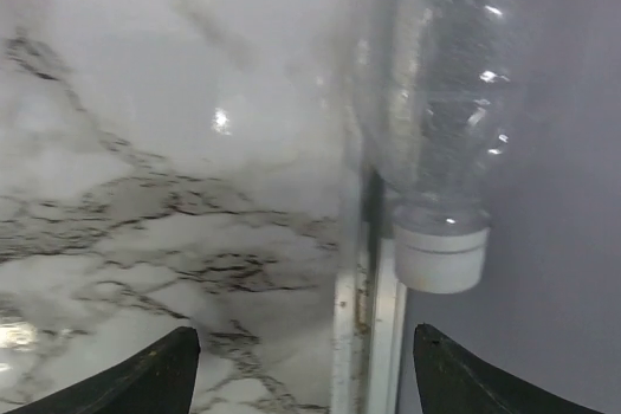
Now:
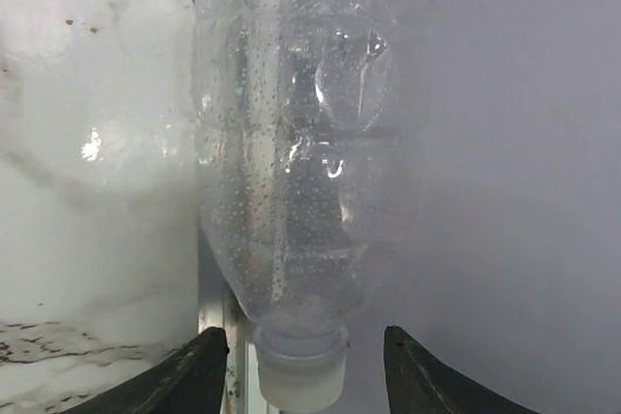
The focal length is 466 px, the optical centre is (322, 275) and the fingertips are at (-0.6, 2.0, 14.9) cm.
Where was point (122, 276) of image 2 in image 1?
[276, 141]
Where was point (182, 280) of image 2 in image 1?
[328, 152]
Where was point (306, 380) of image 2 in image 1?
[444, 257]
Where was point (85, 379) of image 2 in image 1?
[238, 239]
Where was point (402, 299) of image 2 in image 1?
[550, 178]
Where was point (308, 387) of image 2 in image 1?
[445, 264]
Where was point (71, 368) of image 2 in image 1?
[227, 226]
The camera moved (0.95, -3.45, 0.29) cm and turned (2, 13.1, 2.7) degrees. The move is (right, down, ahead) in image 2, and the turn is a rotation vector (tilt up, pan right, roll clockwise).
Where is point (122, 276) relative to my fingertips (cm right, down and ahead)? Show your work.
In image 1: (276, 141)
Lens distortion: small
Corrected for the turn = (276, 141) rotated by (-2, -13.1, -2.7) degrees = (159, 157)
Disparity in y = 157 − 276 = -119 px
Pixels from centre = 157 − 275 = -118 px
Depth = (focal length × move down − pixels from centre × move ahead) / disparity = (466 × (-3.45) − (-118) × 0.29) / (-119) = (-1607.7 − (-34.22)) / (-119) = -1573.48 / (-119) = 13.2 cm
Right of the camera = (x − centre x) × depth / focal length = (122 − 322) × 13.2 / 466 = -5.7 cm
Down from the camera = (y − centre y) × depth / focal length = (276 − 275) × 13.2 / 466 = 0.0 cm
From the fingertips = (right, down, depth) − fingertips = (-5.7, 0.0, 13.2) − (-0.6, 2.0, 14.9) = (-5.1, -2.0, -1.7) cm
Would closing now pinch that exact spot? no
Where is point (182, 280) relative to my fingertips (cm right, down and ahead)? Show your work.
In image 1: (328, 152)
Lens distortion: small
Corrected for the turn = (328, 152) rotated by (-2, -13.1, -2.7) degrees = (215, 169)
Disparity in y = 169 − 280 = -111 px
Pixels from centre = 169 − 275 = -106 px
Depth = (focal length × move down − pixels from centre × move ahead) / disparity = (466 × (-3.45) − (-106) × 0.29) / (-111) = (-1607.7 − (-30.74)) / (-111) = -1576.96 / (-111) = 14.2 cm
Right of the camera = (x − centre x) × depth / focal length = (182 − 322) × 14.2 / 466 = -4.3 cm
Down from the camera = (y − centre y) × depth / focal length = (280 − 275) × 14.2 / 466 = 0.2 cm
From the fingertips = (right, down, depth) − fingertips = (-4.3, 0.2, 14.2) − (-0.6, 2.0, 14.9) = (-3.7, -1.8, -0.7) cm
Would closing now pinch that exact spot? maybe
